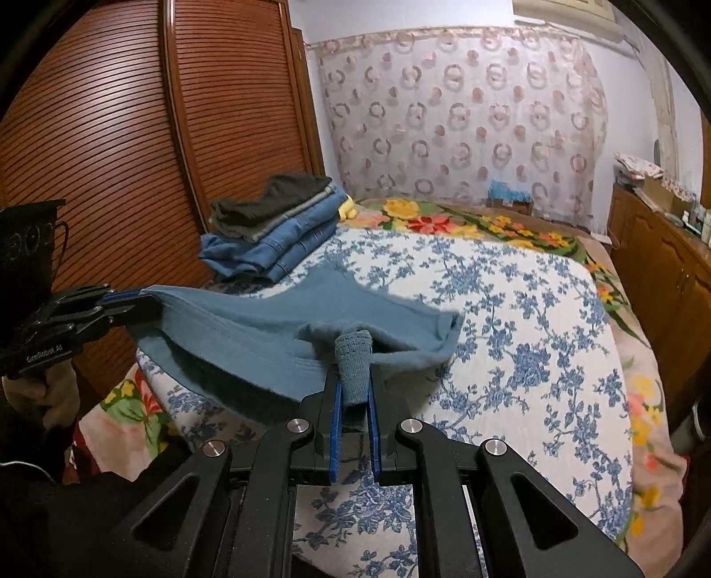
the spot at x=129, y=394 distance to camera - 56.4 centimetres.
pants pixel - x=249, y=329
